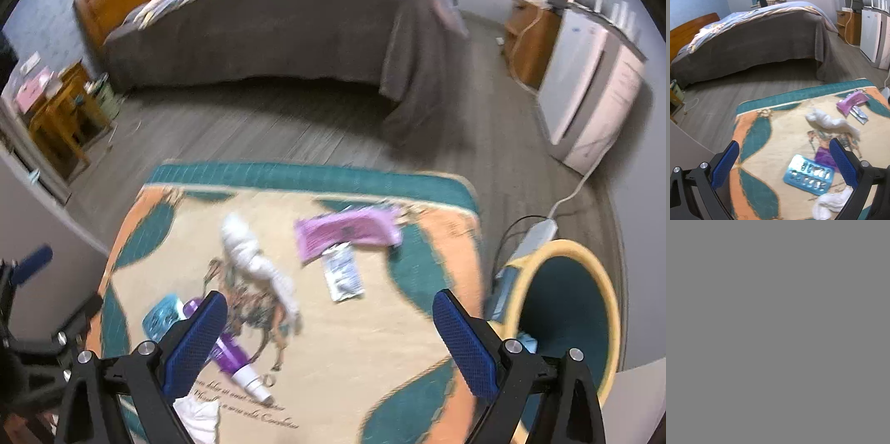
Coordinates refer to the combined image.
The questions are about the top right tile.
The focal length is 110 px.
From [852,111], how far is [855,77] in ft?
2.062

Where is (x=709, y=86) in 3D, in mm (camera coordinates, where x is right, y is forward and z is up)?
(-760, 1038, 254)

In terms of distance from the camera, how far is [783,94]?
357 millimetres

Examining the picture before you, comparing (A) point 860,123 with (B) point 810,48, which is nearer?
(A) point 860,123

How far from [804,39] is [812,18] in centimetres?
15.2

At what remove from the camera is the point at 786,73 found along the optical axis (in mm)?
868

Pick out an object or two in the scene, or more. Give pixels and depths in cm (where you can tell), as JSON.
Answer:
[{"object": "small silver sachet", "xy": [859, 115], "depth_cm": 25.5}, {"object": "patterned cloth-covered counter", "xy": [766, 135], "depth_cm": 28.9}, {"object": "blue blister pack", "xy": [808, 175], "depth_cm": 19.9}, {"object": "crumpled white tissue", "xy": [831, 202]}, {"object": "pink wrapper", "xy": [852, 101], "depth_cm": 27.8}, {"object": "purple tube", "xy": [823, 156], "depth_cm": 19.9}]

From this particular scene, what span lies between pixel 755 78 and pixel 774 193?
0.871m

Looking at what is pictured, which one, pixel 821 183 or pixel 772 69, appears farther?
pixel 772 69

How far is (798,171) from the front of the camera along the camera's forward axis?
0.686 feet

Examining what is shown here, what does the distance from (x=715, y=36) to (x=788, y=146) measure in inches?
38.49

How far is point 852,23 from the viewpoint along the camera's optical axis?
92.3 cm

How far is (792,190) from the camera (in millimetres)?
189

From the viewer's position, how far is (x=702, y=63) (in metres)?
0.876

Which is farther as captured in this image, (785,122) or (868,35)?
(868,35)

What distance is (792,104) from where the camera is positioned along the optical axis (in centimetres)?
32.8

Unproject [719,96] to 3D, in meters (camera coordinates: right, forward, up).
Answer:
(-0.517, 0.869, 0.116)

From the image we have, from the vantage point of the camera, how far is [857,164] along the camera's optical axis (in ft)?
0.203
